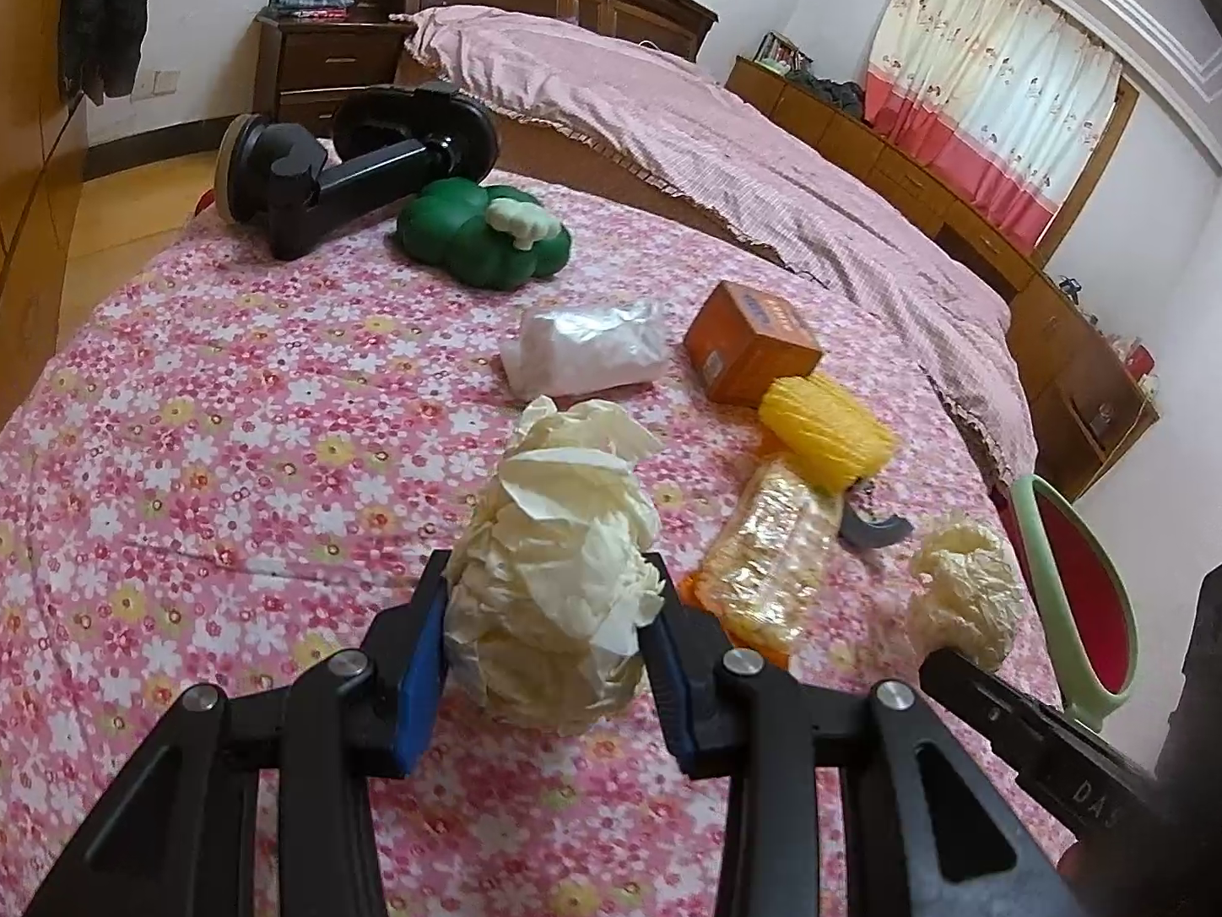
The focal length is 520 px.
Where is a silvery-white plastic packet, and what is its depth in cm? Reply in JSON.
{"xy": [566, 351], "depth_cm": 19.2}
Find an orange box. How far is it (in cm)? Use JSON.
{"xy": [749, 339], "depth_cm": 21.8}
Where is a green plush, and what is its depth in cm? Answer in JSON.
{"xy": [440, 230], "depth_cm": 23.8}
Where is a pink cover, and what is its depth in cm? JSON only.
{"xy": [871, 271], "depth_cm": 75.0}
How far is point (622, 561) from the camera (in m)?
0.089
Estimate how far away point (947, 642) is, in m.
0.136
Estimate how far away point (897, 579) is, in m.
0.203
